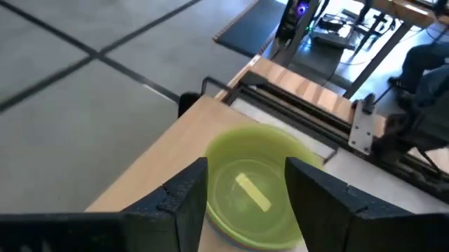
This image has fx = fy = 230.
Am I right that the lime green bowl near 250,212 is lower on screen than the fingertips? yes
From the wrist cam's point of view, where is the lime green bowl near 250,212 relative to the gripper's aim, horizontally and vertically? 1.3 centimetres to the right, 9.9 centimetres down
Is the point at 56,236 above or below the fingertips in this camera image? below
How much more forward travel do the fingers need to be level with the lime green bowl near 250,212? ~8.6 centimetres
